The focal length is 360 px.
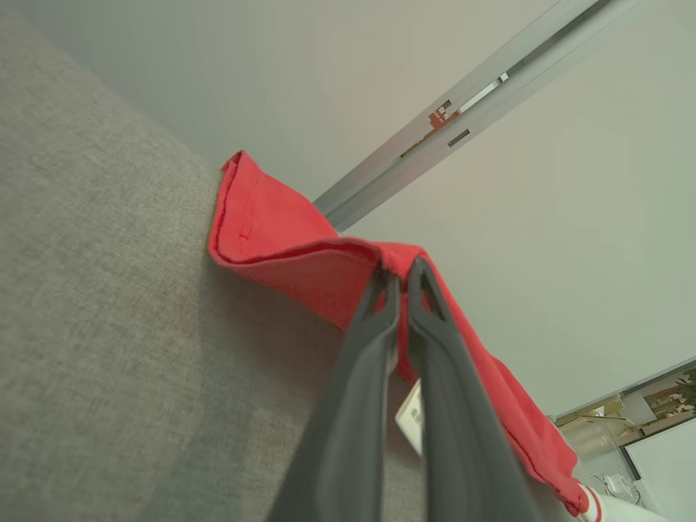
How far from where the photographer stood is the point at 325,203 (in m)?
0.573

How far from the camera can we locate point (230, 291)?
0.175m

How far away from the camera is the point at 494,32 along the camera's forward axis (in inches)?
16.15

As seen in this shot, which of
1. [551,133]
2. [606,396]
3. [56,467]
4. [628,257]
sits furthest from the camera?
[606,396]

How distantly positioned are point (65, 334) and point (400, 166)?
477mm

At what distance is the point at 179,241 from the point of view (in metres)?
0.169

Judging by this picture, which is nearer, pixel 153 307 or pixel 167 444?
pixel 167 444

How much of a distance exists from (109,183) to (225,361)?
0.090 metres

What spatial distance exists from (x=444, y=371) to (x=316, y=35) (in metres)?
0.460

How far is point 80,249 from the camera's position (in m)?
0.133

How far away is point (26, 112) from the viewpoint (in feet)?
0.489

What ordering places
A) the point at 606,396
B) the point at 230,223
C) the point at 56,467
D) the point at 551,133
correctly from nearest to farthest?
the point at 56,467
the point at 230,223
the point at 551,133
the point at 606,396

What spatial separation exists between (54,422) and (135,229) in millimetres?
79

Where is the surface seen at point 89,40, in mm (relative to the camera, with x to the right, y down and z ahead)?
(-300, -257, 425)

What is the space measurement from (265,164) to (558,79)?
429mm

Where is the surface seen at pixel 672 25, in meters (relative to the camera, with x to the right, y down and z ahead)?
(0.425, -0.312, 0.391)

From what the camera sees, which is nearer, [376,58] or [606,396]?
[376,58]

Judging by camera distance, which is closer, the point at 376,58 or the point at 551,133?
the point at 376,58

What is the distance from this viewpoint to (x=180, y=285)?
0.155 metres

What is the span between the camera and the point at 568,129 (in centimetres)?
48.5

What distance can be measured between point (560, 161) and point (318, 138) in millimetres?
377

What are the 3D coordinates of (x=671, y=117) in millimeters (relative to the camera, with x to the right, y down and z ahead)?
(495, -221, 468)

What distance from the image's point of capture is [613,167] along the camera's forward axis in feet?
1.718
